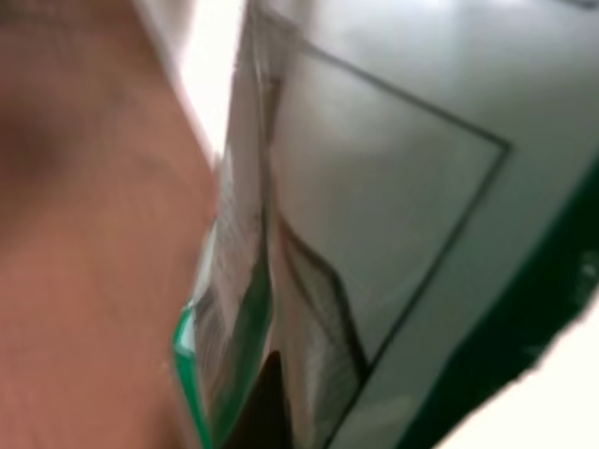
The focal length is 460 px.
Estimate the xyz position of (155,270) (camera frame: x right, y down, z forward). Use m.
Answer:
(-0.141, 0.045, 0.447)

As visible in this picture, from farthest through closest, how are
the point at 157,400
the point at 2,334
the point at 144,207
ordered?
the point at 144,207 > the point at 157,400 > the point at 2,334

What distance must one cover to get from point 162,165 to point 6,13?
0.205 metres

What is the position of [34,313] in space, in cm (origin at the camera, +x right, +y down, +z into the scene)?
(-20.7, 6.9, 35.6)

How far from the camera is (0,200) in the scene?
369mm

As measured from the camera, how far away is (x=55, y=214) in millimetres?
397

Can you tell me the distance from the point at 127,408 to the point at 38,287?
0.123m

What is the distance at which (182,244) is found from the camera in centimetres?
48.3

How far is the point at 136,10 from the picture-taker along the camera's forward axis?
0.571m

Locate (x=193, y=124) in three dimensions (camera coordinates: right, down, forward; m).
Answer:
(-0.131, -0.124, 0.567)

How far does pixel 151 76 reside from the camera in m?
0.545

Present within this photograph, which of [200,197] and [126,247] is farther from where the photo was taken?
[200,197]

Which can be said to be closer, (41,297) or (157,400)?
(41,297)

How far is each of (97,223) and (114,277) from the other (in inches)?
2.13

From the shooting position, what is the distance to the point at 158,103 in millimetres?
538

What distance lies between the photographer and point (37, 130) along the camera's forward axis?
1.364 feet

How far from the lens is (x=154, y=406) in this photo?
396 millimetres

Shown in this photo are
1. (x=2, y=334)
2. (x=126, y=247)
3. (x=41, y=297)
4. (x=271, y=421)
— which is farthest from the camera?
(x=126, y=247)

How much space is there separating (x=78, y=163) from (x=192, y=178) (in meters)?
0.131

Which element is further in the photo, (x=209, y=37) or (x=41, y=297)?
(x=209, y=37)

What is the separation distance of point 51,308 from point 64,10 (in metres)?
0.330

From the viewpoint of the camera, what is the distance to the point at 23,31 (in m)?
0.443

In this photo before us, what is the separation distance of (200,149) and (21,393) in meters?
0.324
